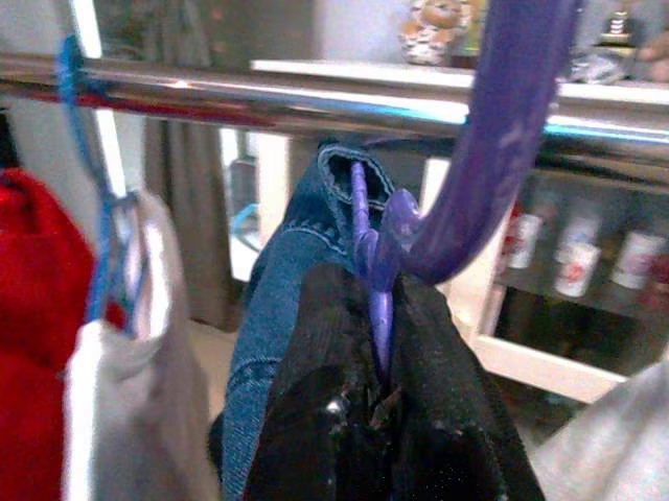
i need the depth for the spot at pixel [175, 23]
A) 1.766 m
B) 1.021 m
B) 1.021 m
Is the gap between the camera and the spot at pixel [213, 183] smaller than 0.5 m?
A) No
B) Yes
A) No
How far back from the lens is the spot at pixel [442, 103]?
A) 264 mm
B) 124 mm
B) 124 mm
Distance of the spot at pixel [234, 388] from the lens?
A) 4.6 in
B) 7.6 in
A) 4.6 in
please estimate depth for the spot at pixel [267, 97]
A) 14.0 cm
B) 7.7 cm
A) 14.0 cm
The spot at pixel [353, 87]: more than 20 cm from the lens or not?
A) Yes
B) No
B) No
